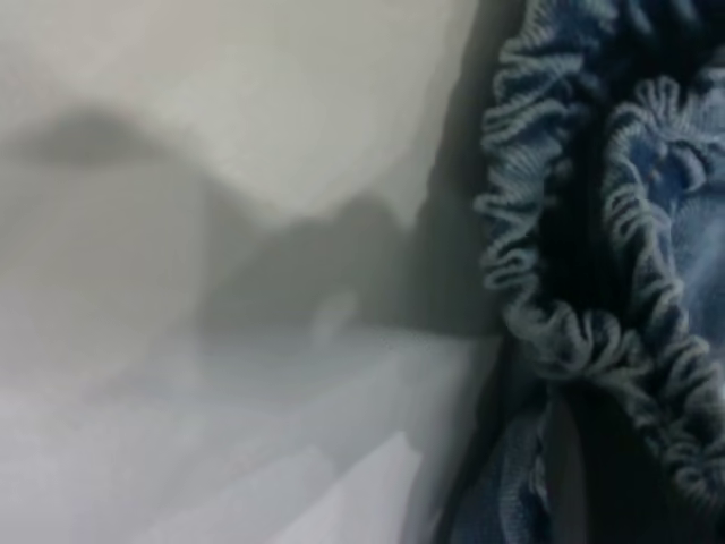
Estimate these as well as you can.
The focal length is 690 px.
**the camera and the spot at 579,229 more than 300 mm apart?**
No.

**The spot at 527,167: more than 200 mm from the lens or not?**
No.

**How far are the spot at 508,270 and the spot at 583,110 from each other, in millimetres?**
34 mm.

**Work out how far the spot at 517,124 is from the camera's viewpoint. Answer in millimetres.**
129 mm.

